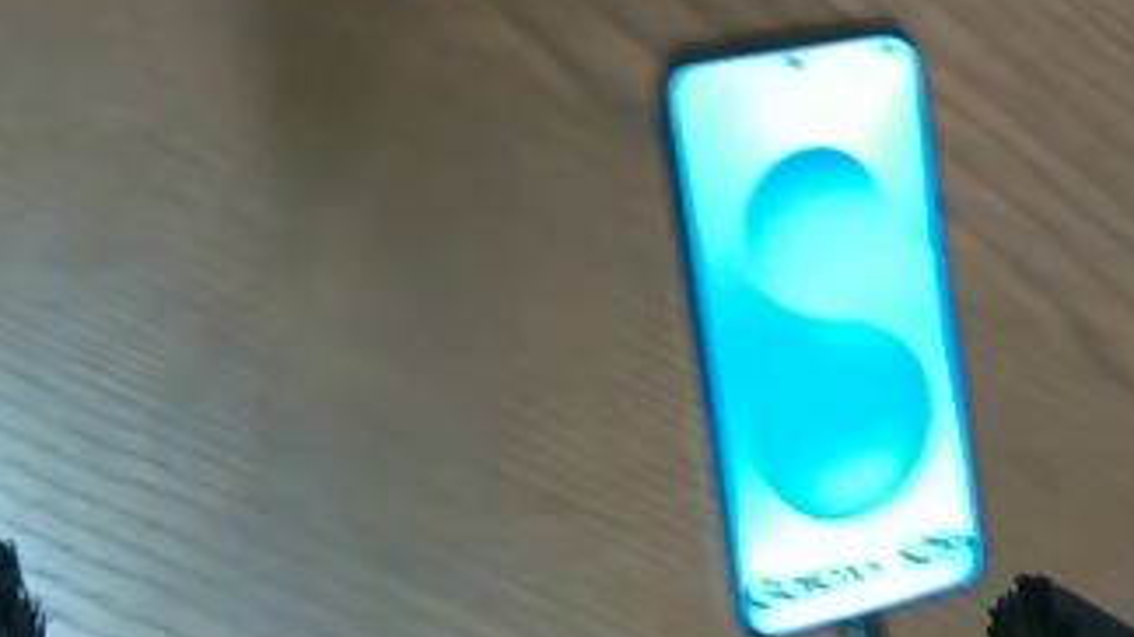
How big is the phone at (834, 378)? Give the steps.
Real span ~ 15.8 cm
Edges: (786, 36), (868, 611)
Apparent span = sqrt((868 - 786)**2 + (611 - 36)**2) = 581 px
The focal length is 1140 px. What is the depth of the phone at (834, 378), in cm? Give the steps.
Distance = focal length * real span / apparent span = 1140 * 15.8 / 581 = 31.0 cm
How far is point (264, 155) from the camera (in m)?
0.27
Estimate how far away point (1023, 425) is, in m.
0.33
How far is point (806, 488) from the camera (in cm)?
30.4
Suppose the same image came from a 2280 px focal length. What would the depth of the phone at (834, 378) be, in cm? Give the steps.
Distance = focal length * real span / apparent span = 2280 * 15.8 / 581 = 62.0 cm
